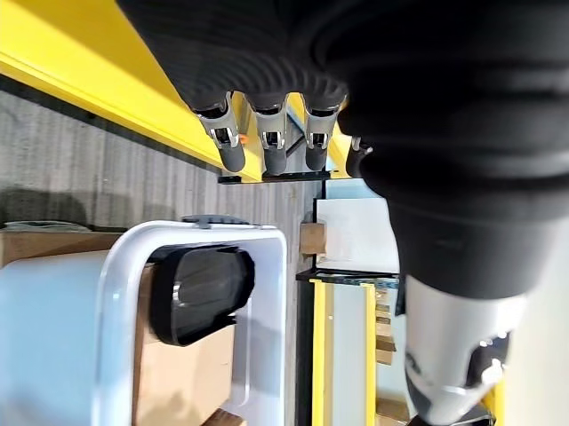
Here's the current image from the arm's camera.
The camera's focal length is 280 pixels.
For this image, determine the depth of pixel (99,53). 47.0 cm
Compare the depth of pixel (126,380) and pixel (420,265); which is closer to the camera? Pixel (420,265)
Which of these two is further from the camera: pixel (508,208), pixel (460,407)? Pixel (460,407)
Checking: how far is pixel (460,407) from pixel (126,380)? 26.4 cm
Need depth of pixel (431,319) from the camera. 7.3 cm
Checking: how far is pixel (431,319) from pixel (248,52)? 8.2 cm
What is the distance between the camera and pixel (248,52)? 7.0 cm
Let me check the distance from pixel (99,53) to pixel (508,208). 62.8 cm
